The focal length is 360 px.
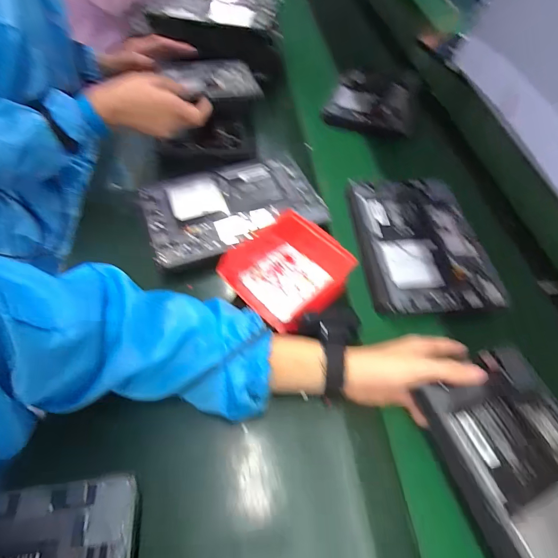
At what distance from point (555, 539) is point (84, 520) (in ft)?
1.35

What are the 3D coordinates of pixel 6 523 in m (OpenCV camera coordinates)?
(-0.242, 0.217, 0.319)

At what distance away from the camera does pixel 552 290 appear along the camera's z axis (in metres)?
0.53

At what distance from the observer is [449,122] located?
823 mm

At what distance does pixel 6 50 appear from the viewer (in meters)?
0.50

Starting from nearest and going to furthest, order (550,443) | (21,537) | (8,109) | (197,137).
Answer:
1. (21,537)
2. (550,443)
3. (8,109)
4. (197,137)

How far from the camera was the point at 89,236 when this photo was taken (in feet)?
2.45

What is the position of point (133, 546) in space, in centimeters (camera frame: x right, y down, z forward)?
(-12.7, 23.4, 31.4)

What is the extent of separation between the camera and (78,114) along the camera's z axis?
20.05 inches

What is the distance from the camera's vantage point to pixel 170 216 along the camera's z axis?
539 mm

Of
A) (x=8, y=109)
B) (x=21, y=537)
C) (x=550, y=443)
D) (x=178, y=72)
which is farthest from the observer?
(x=178, y=72)

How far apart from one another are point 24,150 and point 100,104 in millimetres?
124

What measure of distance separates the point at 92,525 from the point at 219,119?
0.61m

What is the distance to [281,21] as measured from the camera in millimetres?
781

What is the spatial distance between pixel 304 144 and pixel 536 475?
58.7 centimetres

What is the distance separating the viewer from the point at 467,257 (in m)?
0.53

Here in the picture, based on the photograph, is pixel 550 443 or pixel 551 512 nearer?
pixel 551 512

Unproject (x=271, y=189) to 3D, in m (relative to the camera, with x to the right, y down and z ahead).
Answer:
(-0.012, -0.145, 0.579)

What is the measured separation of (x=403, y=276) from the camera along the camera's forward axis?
499 mm

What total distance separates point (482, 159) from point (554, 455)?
68.0 cm

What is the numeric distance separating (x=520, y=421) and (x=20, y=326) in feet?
1.54

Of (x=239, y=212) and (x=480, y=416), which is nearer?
(x=480, y=416)

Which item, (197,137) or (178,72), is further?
(178,72)
